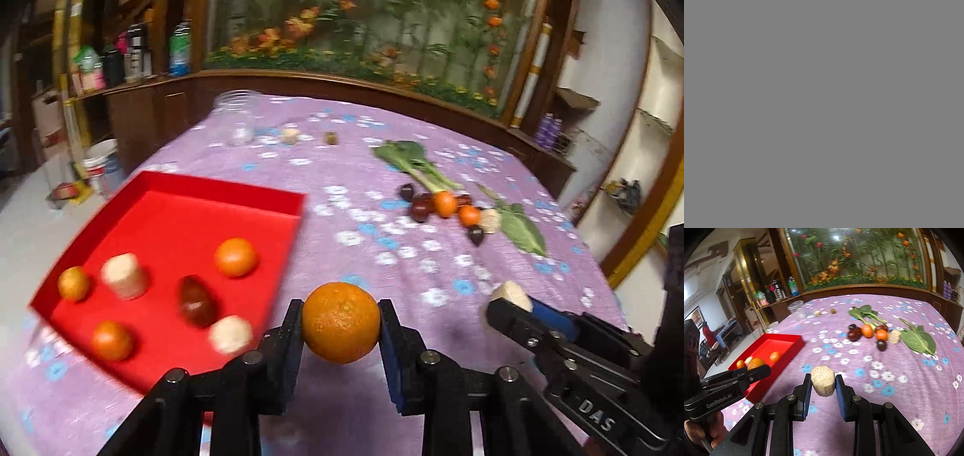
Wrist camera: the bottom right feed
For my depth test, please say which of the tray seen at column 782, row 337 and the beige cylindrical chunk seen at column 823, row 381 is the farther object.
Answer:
the tray
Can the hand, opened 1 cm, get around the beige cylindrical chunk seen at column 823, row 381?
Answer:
no
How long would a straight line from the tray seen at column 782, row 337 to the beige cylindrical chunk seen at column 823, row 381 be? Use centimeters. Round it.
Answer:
~32 cm
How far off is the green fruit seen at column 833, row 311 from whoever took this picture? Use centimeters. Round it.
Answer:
~46 cm
